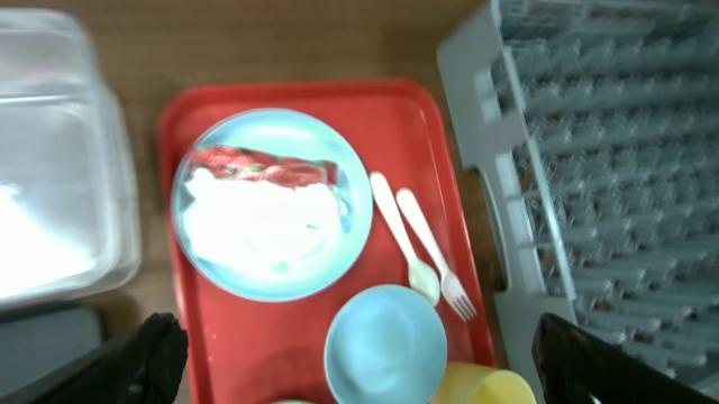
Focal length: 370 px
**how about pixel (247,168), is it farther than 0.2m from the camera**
yes

